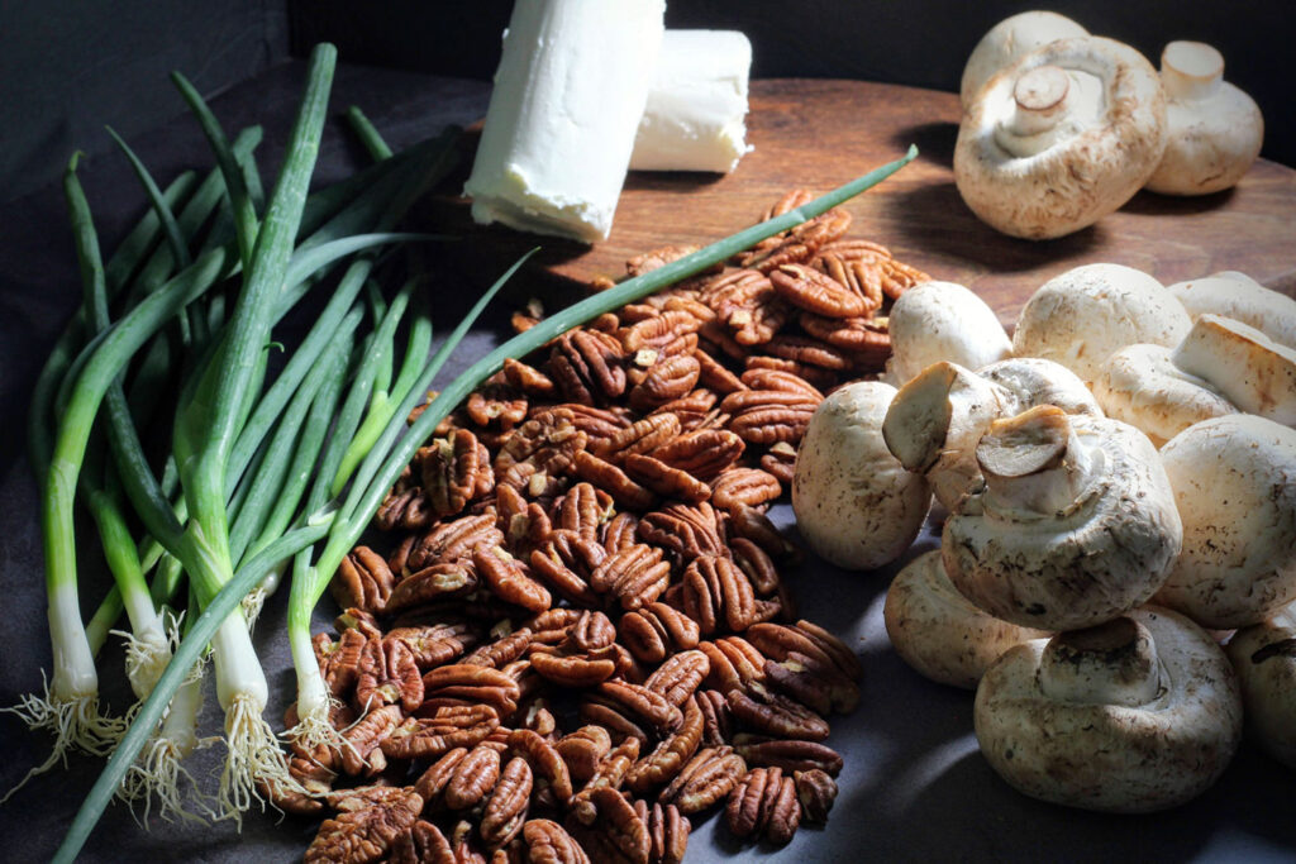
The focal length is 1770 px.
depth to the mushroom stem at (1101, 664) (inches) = 15.0
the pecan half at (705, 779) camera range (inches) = 15.4
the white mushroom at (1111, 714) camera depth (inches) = 14.9
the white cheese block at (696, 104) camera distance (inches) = 22.9
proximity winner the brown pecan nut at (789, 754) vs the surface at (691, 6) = brown pecan nut at (789, 754)
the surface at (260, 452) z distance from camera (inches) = 18.3
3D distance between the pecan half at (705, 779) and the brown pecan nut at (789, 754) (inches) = 0.8
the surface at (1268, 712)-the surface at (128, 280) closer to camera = surface at (1268, 712)
